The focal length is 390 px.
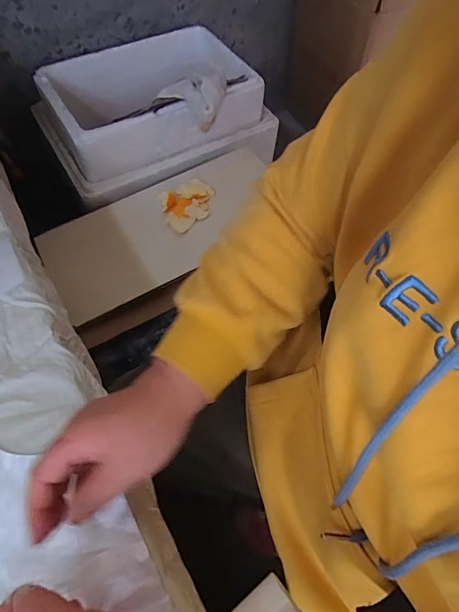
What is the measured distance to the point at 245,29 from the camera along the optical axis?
997 millimetres

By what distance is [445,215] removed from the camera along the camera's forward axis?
167mm

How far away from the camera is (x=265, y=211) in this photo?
341mm

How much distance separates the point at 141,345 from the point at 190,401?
1.410ft

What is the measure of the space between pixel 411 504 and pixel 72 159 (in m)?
0.798

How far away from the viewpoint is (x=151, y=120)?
0.752 m

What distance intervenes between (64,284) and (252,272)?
1.588 feet

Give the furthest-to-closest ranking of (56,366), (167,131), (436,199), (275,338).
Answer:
(167,131) → (56,366) → (275,338) → (436,199)

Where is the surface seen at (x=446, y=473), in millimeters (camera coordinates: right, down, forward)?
(106, 81, 191)

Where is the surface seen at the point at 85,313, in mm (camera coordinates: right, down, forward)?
(-249, 12, 676)

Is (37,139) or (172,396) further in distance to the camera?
(37,139)

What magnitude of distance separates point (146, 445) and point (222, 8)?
1.056m

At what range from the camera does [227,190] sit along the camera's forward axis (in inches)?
30.41

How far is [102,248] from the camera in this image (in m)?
0.727

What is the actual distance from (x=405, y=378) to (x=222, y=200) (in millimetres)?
625

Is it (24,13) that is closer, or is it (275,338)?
(275,338)

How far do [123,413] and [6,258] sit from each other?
26.9 cm

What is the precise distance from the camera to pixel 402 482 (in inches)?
8.26

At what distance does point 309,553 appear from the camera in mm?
343

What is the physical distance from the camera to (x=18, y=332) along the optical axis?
409 millimetres

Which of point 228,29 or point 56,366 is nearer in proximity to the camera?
point 56,366

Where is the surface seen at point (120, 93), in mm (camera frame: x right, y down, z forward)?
(-261, -507, 912)

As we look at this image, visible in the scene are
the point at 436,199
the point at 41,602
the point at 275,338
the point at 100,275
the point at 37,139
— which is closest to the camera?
the point at 436,199
